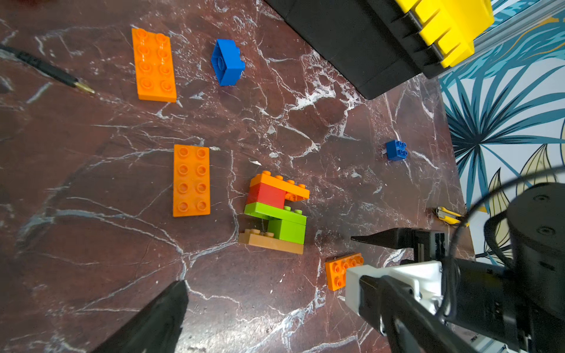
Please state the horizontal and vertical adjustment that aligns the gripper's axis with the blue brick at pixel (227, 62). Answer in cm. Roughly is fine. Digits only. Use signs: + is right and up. [-6, 9]
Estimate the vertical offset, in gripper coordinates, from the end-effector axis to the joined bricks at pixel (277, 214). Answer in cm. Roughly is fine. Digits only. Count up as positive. -4
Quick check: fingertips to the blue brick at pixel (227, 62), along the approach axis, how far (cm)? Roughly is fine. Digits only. 18
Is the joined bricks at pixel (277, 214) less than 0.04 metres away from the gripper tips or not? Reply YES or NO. NO
